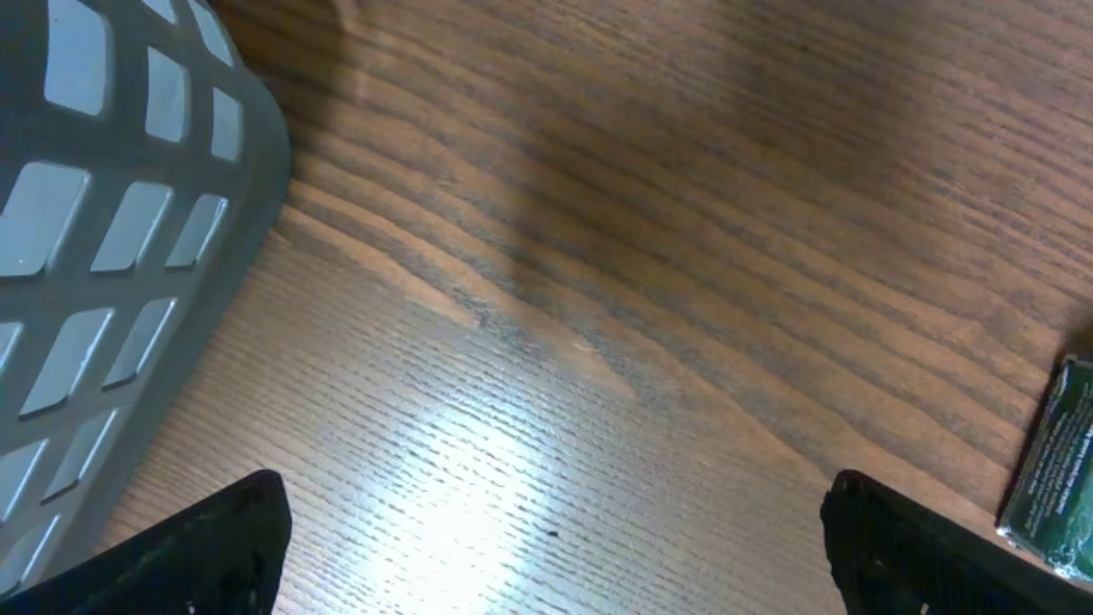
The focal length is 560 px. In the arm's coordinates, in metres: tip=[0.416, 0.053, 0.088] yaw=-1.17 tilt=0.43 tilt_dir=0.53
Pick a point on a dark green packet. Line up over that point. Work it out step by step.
Dark green packet: at (1046, 521)
Where the gripper would land: (566, 396)
Gap right in the picture ~ 0.152 m
Gap up in the picture ~ -0.034 m
Picture right, in the arm's axes = (cos(yaw), sin(yaw)) = (cos(-1.17), sin(-1.17)) = (0.390, -0.921)
Picture up, in the arm's axes = (-sin(yaw), cos(yaw)) = (0.921, 0.390)
Move = gap right * picture right + gap up * picture up = 0.152 * (0.390, -0.921) + (-0.034) * (0.921, 0.390) = (0.028, -0.153) m
Target = tip + move = (0.416, 0.053) + (0.028, -0.153) = (0.444, -0.100) m
Distance to move = sqrt(0.028**2 + (-0.153)**2) = 0.156 m
Lined up before the move (within 0.02 m)? 0.156 >= 0.02, so no
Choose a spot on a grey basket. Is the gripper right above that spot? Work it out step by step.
Grey basket: at (146, 137)
Where the gripper would land: (566, 396)
Gap right in the picture ~ -0.089 m
Gap up in the picture ~ 0.070 m
Picture right, in the arm's axes = (cos(yaw), sin(yaw)) = (cos(-1.17), sin(-1.17)) = (0.390, -0.921)
Picture up, in the arm's axes = (-sin(yaw), cos(yaw)) = (0.921, 0.390)
Move = gap right * picture right + gap up * picture up = -0.089 * (0.390, -0.921) + 0.070 * (0.921, 0.390) = (0.030, 0.109) m
Target = tip + move = (0.416, 0.053) + (0.030, 0.109) = (0.446, 0.162) m
Distance to move = sqrt(0.030**2 + 0.109**2) = 0.113 m
Lined up (within 0.02 m)? 0.113 >= 0.02, so no
